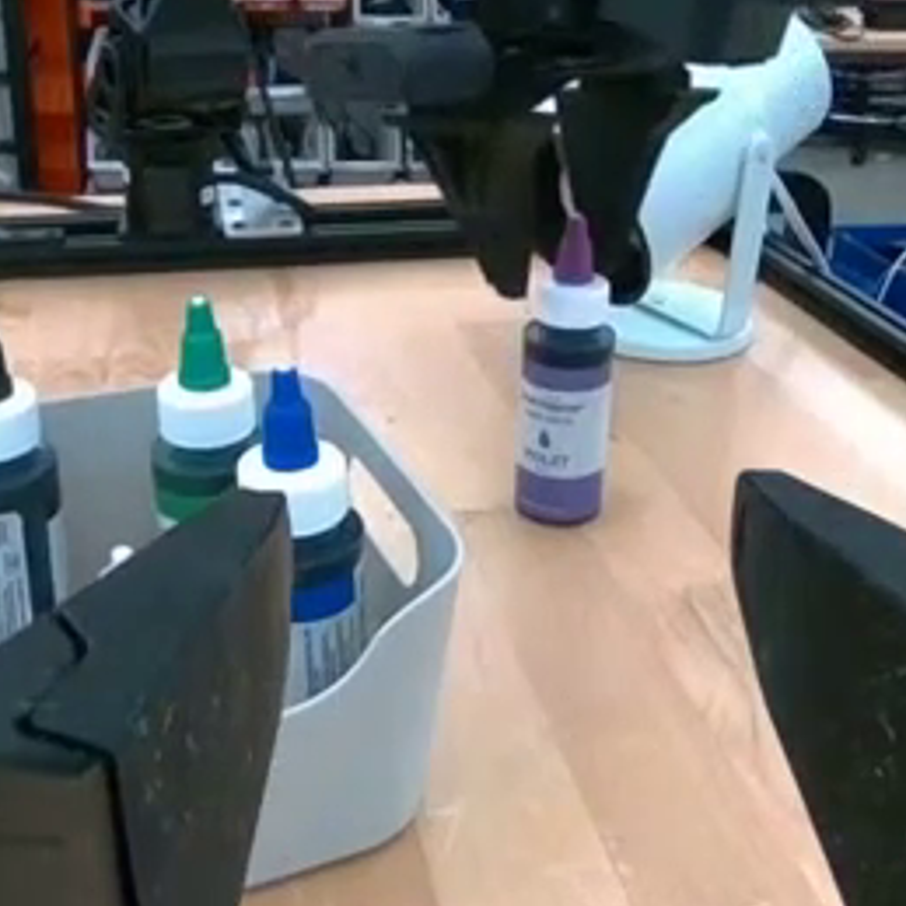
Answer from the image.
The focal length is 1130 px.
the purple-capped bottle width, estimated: 3.3cm.
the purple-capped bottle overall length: 11.8cm.
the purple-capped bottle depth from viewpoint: 41.5cm.
